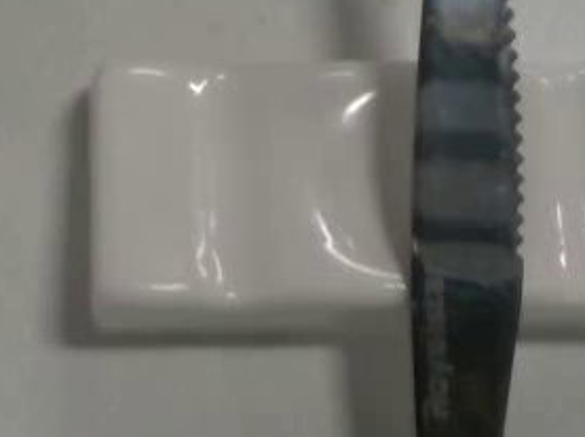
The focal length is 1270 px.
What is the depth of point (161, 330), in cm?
20.0
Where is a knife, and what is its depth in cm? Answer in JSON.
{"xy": [467, 125], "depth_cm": 19.0}
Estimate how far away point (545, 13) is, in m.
0.215
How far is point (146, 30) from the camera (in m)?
0.208
